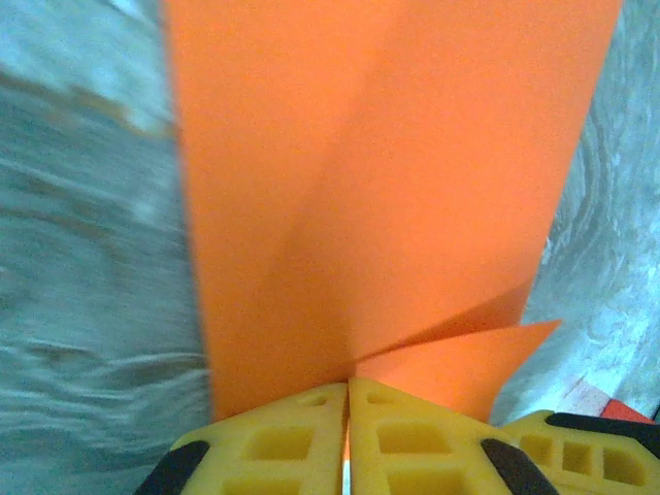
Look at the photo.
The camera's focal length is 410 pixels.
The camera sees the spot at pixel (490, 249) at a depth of 105mm.
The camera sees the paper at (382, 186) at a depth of 75mm.
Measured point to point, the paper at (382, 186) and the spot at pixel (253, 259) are 27mm apart.
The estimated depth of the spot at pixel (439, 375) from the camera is 114mm.
